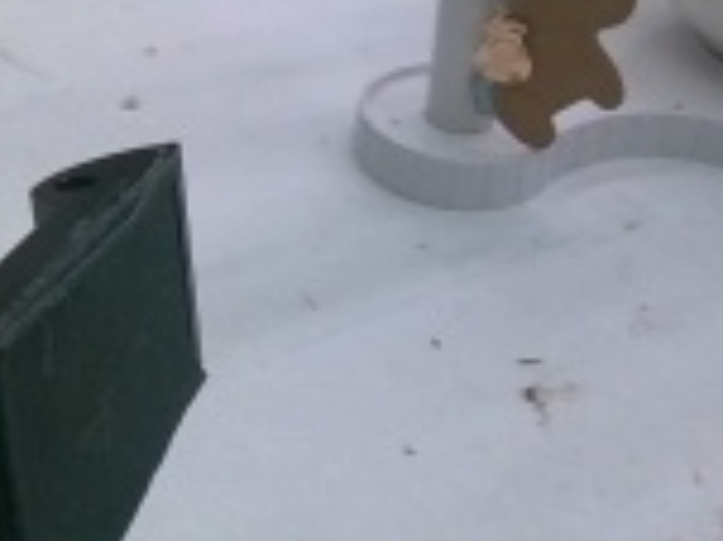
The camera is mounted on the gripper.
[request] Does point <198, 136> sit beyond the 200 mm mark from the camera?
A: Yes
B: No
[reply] A
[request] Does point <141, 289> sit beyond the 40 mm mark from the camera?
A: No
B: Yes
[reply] B
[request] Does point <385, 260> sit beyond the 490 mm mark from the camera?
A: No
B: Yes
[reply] A
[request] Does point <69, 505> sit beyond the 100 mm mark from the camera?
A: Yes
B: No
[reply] B
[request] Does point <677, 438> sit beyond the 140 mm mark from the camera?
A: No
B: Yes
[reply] B
